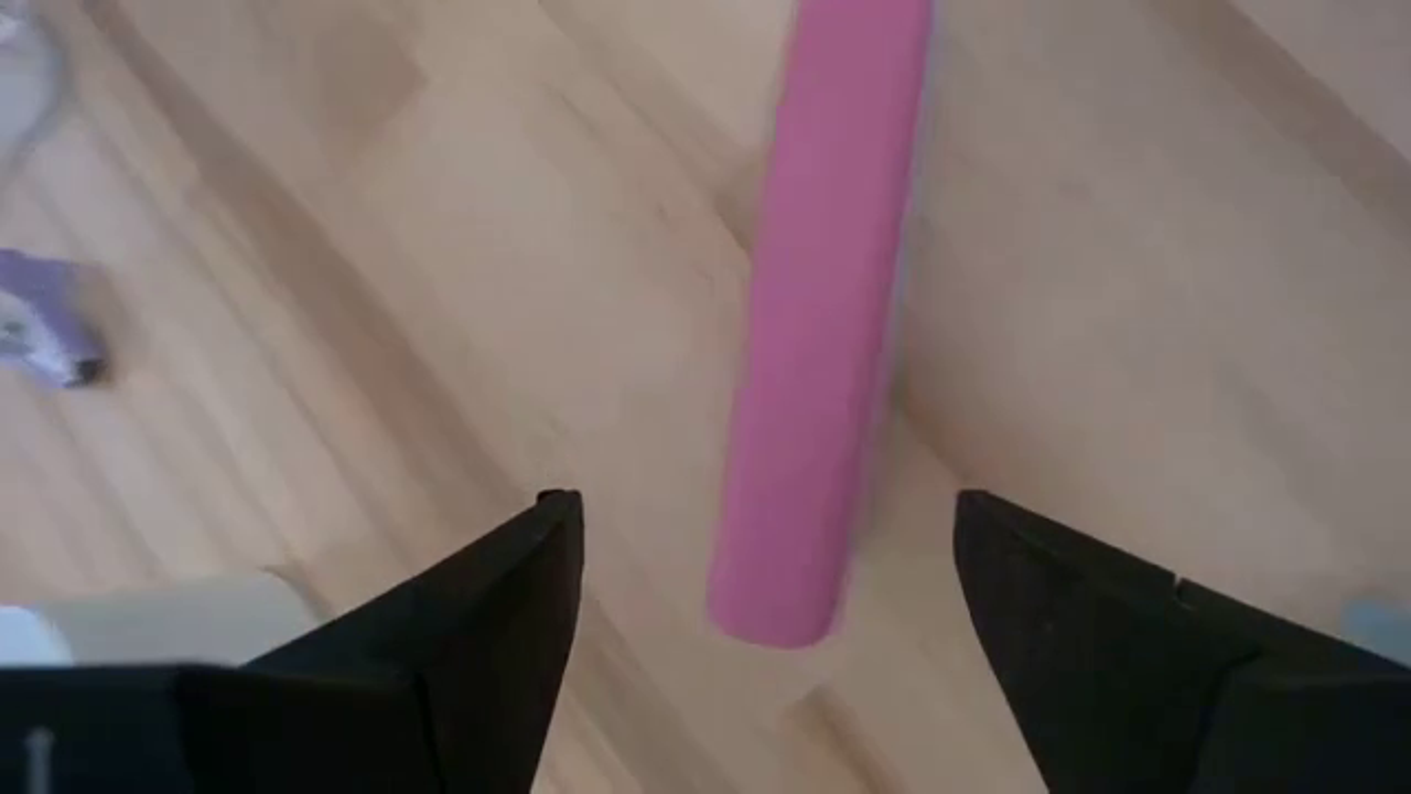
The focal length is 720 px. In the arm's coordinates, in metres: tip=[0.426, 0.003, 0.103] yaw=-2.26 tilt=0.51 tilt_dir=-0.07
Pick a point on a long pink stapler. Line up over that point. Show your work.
Long pink stapler: pixel (810, 395)
Spot straight below the gripper: (818, 507)
Gap right in the image ≈ -0.001 m
Gap up in the image ≈ 0.022 m
Image right, in the arm's axes = (cos(yaw), sin(yaw)) = (cos(-2.26), sin(-2.26)) = (-0.636, -0.772)
Image up, in the arm's axes = (-sin(yaw), cos(yaw)) = (0.772, -0.636)
Move = gap right × image right + gap up × image up = -0.001 × (-0.636, -0.772) + 0.022 × (0.772, -0.636) = (0.018, -0.013) m
Target = tip + move = (0.426, 0.003) + (0.018, -0.013) = (0.444, -0.010) m
Distance to move = √(0.018² + (-0.013)²) = 0.022 m
Lined up before the move (within 0.02 m)? 0.022 ≥ 0.02, so no
